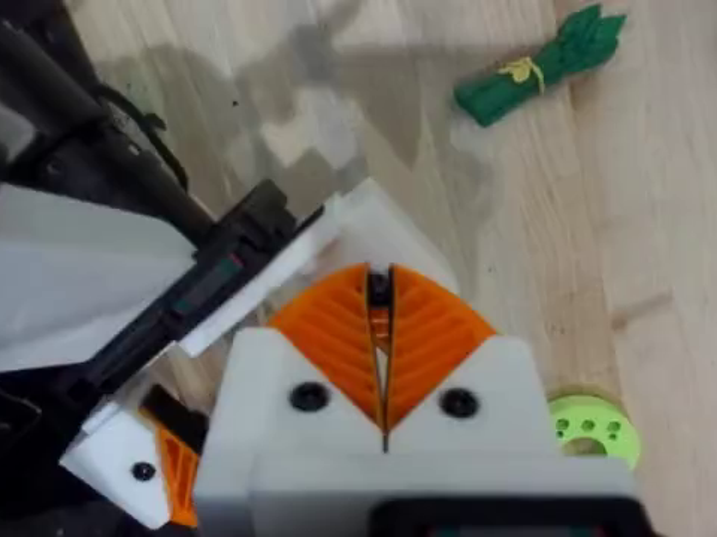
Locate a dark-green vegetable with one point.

(542, 67)

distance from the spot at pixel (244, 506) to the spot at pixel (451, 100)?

11.7 inches

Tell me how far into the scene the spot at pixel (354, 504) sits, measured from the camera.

4.0 inches

